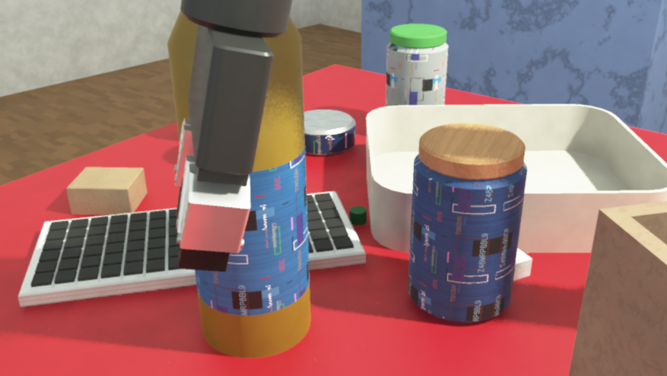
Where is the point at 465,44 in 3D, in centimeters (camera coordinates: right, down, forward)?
(39.2, -42.5, 199.6)

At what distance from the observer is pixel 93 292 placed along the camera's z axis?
0.578 meters

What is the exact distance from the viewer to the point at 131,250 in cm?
62.1

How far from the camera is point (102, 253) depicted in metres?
0.621

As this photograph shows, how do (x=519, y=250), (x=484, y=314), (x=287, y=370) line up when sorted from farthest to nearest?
(x=519, y=250), (x=484, y=314), (x=287, y=370)

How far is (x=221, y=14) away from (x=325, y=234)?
0.375 m

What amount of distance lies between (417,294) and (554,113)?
38.5 centimetres

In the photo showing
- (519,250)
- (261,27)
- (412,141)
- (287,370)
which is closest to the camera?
(261,27)

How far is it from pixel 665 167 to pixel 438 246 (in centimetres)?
29.2

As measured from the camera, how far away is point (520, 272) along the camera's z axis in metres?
0.599

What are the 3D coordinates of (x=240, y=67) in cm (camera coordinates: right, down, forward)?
(-3.7, -4.9, 27.2)

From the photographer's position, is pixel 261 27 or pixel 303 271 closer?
pixel 261 27

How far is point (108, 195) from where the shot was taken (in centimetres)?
70.6

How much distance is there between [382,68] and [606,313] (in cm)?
200.9

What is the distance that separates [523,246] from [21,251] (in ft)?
1.582

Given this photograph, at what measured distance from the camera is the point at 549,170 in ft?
2.621

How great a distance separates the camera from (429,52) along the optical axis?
824 mm

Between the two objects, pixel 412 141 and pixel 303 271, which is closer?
pixel 303 271

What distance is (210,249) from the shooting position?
30.8 centimetres

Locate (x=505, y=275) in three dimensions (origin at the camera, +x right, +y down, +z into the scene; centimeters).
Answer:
(13.6, 6.9, 53.1)

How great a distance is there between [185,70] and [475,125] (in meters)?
0.243

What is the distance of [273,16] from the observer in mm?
297
